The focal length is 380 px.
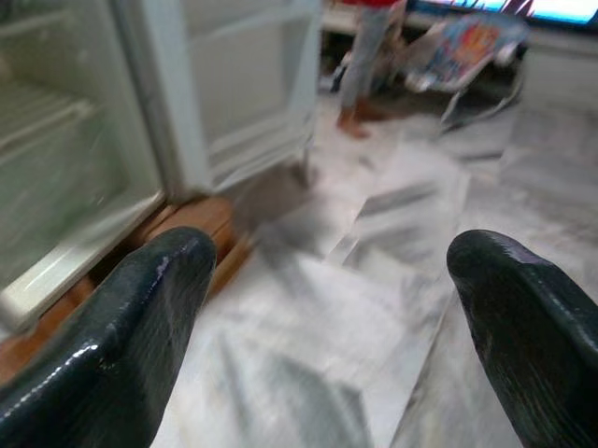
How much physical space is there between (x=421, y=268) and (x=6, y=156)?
3.280ft

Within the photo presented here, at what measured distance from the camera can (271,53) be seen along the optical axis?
88.5 cm

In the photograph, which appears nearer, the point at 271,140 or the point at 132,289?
the point at 132,289

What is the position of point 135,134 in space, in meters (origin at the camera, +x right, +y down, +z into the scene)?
(-0.350, -0.181, 0.799)

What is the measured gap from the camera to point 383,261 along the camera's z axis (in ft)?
3.594

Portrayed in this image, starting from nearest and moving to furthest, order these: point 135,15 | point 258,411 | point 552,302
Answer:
point 552,302, point 135,15, point 258,411

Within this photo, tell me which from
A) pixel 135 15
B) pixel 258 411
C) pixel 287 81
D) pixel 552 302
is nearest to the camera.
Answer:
pixel 552 302

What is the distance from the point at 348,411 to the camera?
80.8 centimetres

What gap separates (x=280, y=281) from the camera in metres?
1.030

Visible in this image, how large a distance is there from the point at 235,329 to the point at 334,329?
241 millimetres

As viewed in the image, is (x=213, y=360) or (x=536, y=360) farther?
(x=213, y=360)

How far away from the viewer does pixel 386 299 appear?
1.002 metres

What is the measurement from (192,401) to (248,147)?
1.920 ft

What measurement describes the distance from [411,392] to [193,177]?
68.7 centimetres

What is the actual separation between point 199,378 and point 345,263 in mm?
489

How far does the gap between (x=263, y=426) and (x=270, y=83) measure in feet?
2.554

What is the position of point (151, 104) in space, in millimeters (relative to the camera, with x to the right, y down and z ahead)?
(-295, -232, 750)

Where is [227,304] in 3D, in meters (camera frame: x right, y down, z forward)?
(-0.186, 0.218, 0.970)

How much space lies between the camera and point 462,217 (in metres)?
1.244

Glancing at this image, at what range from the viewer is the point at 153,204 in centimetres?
89.9

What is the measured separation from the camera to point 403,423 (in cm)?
79.6

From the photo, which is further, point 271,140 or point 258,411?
point 271,140

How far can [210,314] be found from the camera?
0.948 metres
